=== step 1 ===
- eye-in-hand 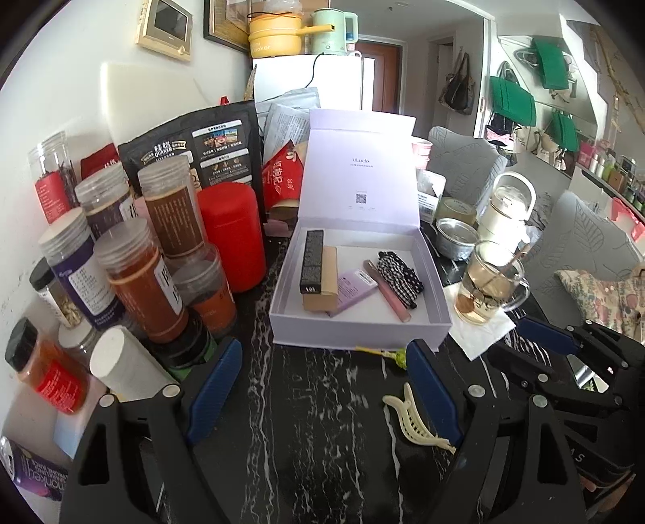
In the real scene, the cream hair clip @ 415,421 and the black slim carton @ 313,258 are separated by 23.4 cm, point to point.
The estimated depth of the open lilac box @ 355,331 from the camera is 27.9 cm.
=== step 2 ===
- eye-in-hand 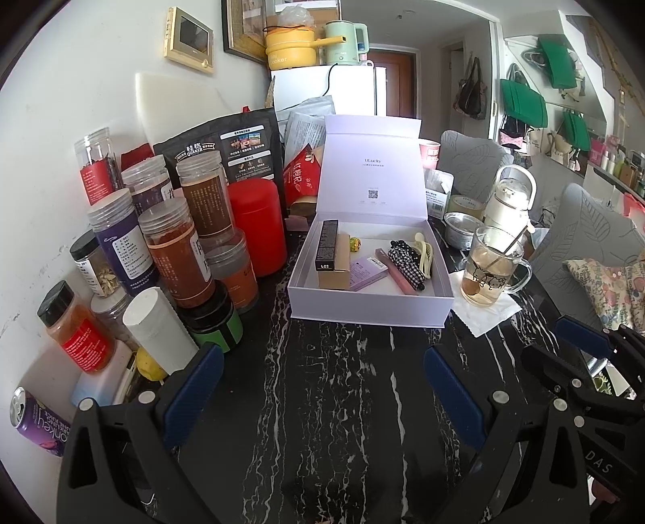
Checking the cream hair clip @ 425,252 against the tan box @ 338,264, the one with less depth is the tan box.
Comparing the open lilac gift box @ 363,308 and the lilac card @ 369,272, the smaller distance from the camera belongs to the open lilac gift box.
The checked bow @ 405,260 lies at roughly 39.1 cm from the camera.
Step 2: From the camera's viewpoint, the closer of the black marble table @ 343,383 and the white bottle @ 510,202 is the black marble table.
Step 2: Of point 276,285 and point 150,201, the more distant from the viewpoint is point 276,285.
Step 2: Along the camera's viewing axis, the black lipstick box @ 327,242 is 35.8 cm out.
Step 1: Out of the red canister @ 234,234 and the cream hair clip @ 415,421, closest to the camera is the cream hair clip.
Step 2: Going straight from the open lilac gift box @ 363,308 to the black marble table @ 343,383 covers 10.0 cm.
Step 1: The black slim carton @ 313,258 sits 32.0 cm from the camera.
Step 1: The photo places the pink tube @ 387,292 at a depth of 35.9 cm.
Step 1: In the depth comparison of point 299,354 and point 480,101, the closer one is point 299,354.
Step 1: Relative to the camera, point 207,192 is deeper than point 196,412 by 24.8 cm.
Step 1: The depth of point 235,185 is 32.5 cm.
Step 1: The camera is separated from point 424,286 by 37.0 cm.
